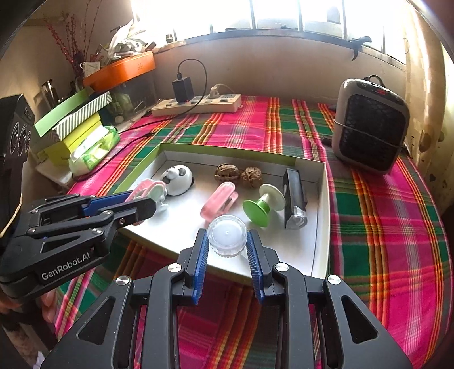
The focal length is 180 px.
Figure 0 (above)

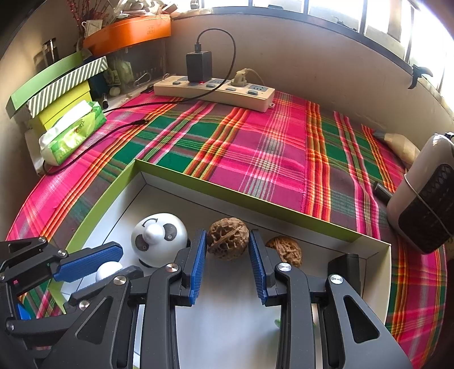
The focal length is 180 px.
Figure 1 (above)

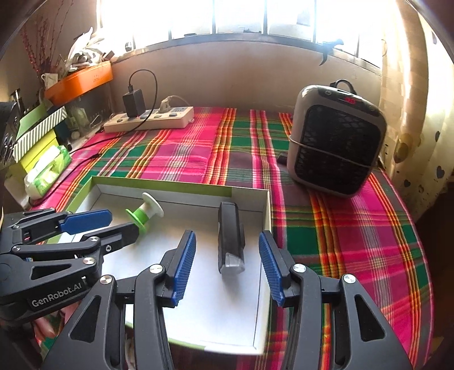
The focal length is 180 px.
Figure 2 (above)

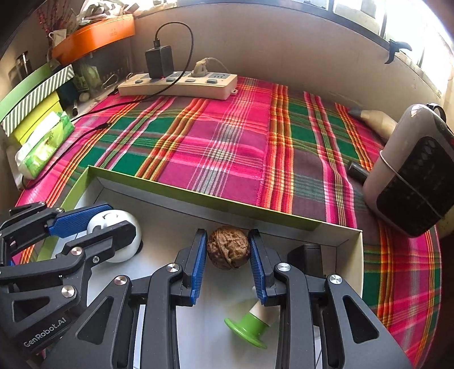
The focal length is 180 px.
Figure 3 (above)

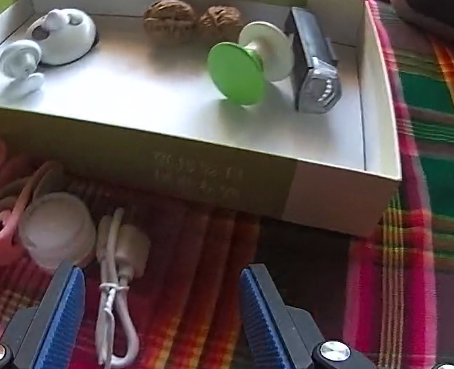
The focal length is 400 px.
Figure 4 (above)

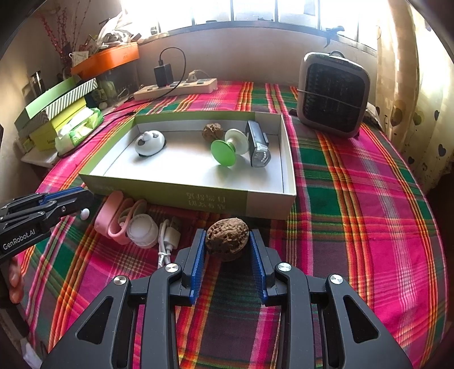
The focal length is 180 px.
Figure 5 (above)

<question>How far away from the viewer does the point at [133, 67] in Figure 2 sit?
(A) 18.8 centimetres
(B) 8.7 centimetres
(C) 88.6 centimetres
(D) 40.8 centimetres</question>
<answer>(D)</answer>
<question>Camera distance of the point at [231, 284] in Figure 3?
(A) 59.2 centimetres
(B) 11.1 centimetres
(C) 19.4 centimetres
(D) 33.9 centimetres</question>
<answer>(B)</answer>
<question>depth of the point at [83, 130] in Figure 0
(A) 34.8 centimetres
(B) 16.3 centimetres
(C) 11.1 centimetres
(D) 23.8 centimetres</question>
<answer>(A)</answer>
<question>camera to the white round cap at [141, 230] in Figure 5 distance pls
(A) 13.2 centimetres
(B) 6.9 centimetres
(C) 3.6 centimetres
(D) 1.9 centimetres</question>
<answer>(A)</answer>
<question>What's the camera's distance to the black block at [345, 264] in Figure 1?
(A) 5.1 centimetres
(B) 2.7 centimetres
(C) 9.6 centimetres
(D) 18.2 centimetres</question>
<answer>(C)</answer>
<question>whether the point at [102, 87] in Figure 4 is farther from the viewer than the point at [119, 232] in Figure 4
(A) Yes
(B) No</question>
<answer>(A)</answer>
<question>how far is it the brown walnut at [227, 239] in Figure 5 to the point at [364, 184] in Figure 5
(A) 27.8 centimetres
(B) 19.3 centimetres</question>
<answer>(B)</answer>
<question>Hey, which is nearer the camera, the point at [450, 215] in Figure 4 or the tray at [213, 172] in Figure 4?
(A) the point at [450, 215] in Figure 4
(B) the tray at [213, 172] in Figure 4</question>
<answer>(B)</answer>
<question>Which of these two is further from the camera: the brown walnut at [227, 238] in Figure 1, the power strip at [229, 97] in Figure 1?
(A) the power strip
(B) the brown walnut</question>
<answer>(A)</answer>
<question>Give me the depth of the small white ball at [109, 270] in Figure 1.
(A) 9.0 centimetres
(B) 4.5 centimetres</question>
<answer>(A)</answer>
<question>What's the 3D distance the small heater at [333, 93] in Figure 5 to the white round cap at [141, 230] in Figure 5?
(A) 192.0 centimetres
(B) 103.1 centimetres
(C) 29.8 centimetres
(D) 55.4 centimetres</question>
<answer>(C)</answer>
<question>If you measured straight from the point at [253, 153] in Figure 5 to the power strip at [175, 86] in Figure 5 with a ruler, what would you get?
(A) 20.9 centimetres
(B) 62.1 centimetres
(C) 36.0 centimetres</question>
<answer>(C)</answer>
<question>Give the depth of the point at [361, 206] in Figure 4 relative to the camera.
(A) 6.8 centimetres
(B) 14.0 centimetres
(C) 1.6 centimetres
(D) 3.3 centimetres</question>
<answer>(B)</answer>
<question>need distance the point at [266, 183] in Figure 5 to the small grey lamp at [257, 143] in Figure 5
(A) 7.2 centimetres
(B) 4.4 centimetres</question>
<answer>(B)</answer>
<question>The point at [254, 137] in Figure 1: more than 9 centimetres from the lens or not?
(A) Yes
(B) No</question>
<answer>(A)</answer>
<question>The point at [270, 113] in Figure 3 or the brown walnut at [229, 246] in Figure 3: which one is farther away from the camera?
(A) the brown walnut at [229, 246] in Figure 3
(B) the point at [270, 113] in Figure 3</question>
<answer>(B)</answer>
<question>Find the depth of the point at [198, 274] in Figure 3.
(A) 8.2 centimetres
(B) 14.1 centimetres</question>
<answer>(A)</answer>
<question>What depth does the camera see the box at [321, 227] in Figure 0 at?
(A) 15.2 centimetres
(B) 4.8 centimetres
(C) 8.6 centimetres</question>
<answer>(A)</answer>
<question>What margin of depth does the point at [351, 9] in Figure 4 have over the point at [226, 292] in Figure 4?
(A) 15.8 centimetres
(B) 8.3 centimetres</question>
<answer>(B)</answer>
